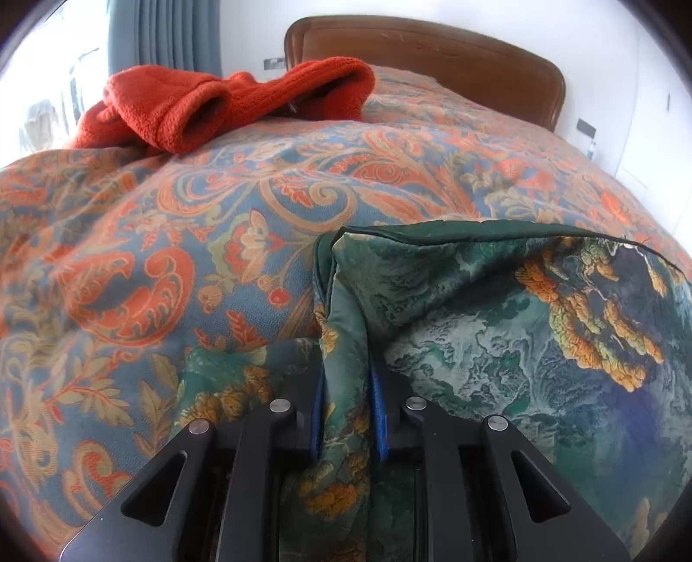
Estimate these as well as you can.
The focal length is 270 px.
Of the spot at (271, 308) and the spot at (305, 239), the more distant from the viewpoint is the spot at (305, 239).
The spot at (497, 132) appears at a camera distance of 0.568 m.
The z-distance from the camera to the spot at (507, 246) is 0.116 m.
